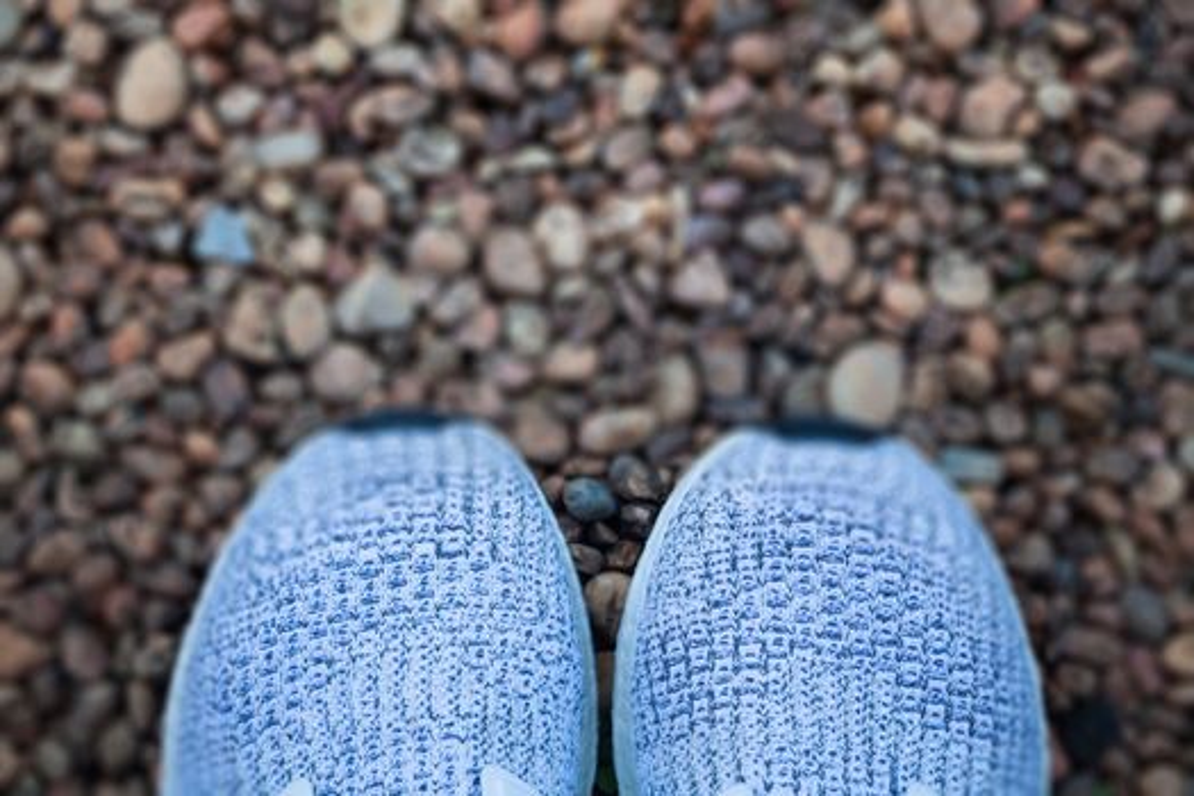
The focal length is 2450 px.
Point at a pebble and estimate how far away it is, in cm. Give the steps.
Position in the image: (151, 85)
Opposite edges: (139, 128), (164, 39)
Size in pixels = √((164 − 139)² + (128 − 39)²) = 92 px
Real size ≈ 2.3 cm
Depth = focal length × real size ÷ size in pixels = 2450 × 2.3 ÷ 92 = 61.2 cm
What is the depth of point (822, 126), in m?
0.61
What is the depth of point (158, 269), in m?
0.61
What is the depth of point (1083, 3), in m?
0.61
